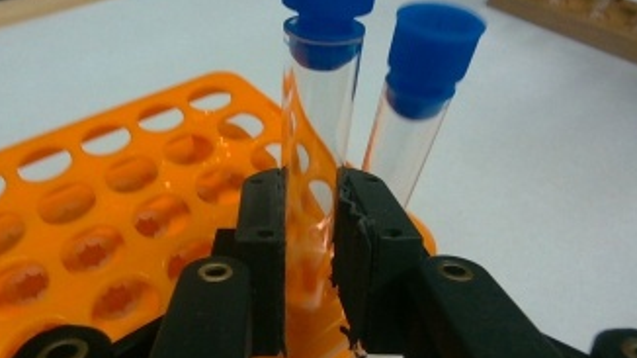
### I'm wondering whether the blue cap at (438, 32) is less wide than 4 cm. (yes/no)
Yes

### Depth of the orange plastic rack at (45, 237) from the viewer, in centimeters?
12.7 cm

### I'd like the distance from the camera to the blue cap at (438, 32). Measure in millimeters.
77 mm

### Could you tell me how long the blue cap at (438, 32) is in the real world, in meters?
0.022 m

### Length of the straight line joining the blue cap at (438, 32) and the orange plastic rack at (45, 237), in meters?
0.118 m

